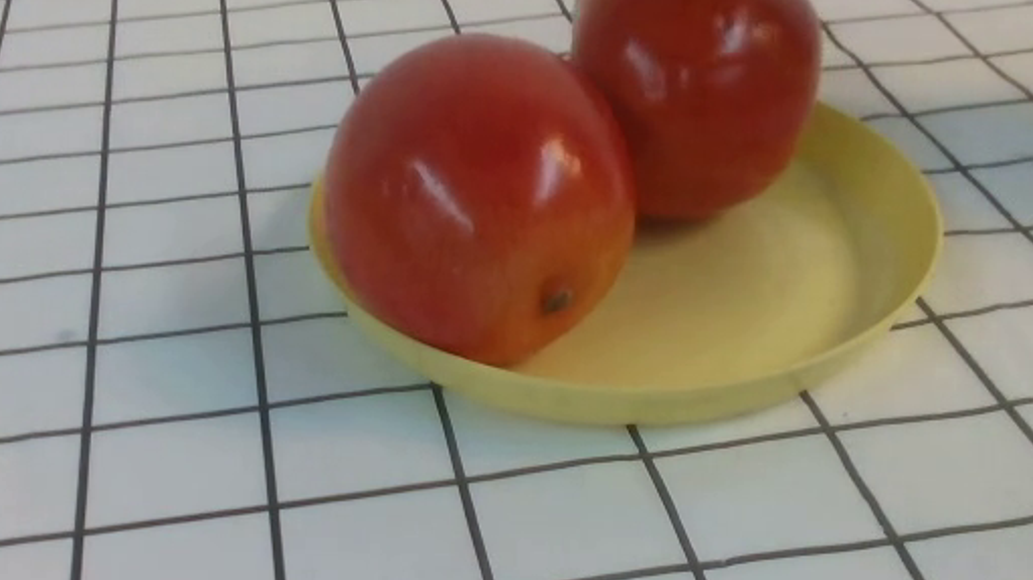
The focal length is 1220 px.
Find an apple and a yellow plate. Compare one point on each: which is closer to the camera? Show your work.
Apple: pixel (480, 182), depth ≈ 27.8 cm
Yellow plate: pixel (738, 310), depth ≈ 34.0 cm
Comparison: 27.8 < 34.0
Closer to the camera: apple
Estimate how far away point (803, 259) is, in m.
0.356
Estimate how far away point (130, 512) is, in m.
0.296
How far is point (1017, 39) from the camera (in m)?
0.454
